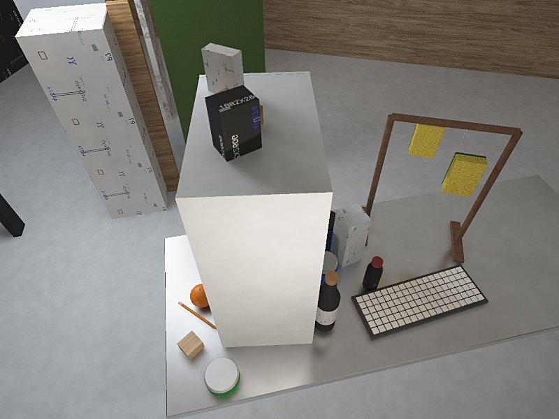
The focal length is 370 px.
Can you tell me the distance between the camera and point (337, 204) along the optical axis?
7.927 feet

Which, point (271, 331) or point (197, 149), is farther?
point (271, 331)

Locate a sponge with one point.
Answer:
[425, 140]

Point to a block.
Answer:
(191, 345)

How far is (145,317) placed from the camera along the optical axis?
75.16 inches

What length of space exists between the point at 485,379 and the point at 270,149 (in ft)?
5.479

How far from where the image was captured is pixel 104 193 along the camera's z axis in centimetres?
218.2

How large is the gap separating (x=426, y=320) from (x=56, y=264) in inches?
79.08

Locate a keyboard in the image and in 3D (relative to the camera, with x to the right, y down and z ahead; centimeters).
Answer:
(417, 301), at (38.3, 25.5, 103.8)

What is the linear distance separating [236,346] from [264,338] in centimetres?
8.7

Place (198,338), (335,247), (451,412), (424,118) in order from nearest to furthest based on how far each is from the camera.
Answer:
(424,118) < (198,338) < (335,247) < (451,412)

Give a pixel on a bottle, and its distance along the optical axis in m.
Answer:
(328, 302), 0.891 m

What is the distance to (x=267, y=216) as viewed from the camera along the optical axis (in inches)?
23.31

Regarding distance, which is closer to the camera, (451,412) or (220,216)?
(220,216)

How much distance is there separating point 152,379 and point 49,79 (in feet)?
4.655

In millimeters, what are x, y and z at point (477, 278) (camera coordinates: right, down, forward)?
(585, 203, 1104)

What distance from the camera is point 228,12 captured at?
1721 millimetres

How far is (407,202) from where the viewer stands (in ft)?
4.299

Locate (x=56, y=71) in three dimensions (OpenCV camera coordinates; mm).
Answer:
(-972, -603, 1633)

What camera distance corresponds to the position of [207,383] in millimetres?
883

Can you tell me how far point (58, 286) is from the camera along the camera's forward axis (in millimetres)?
2034
